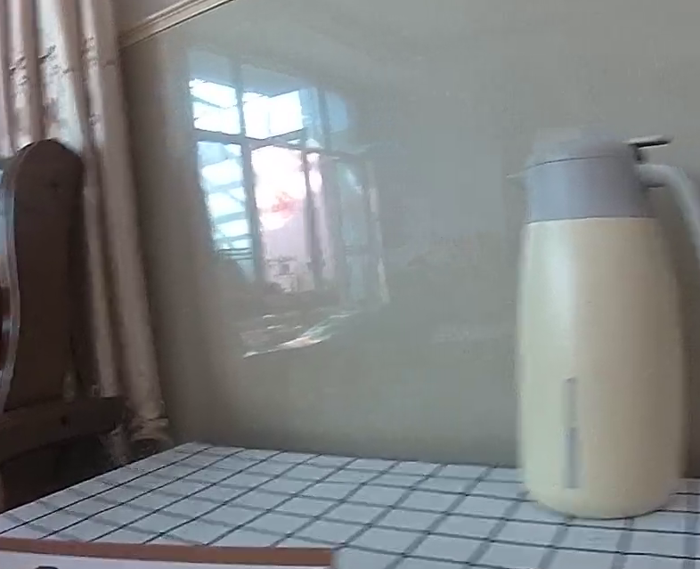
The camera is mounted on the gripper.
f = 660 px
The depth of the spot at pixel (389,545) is 43.4 cm.
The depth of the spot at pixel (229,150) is 76.7 cm.
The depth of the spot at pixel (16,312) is 70.7 cm.
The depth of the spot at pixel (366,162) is 68.2 cm.
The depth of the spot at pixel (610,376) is 43.7 cm.
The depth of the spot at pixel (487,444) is 62.3 cm.
